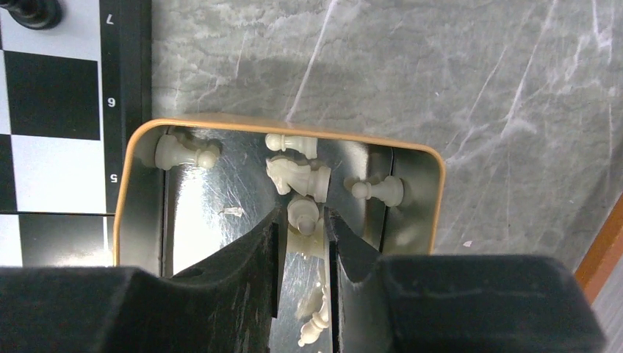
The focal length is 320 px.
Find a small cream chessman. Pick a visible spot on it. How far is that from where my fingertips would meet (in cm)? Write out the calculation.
Where the fingertips would meet: pixel (304, 215), depth ≈ 14.9 cm
Small cream chessman: pixel (280, 143), depth ≈ 15.2 cm
Ahead = object depth − fingertip depth = 15.2 − 14.9 = 0.3 cm
Right of the fingertips ≈ -1.2 cm
Down from the fingertips ≈ -3.4 cm
Total distance = √(ahead² + right² + down²) = √(0.3² + (-1.2)² + (-3.4)²) = 3.6 cm
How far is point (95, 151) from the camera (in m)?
0.132
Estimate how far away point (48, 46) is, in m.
0.121
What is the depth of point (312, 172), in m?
0.154
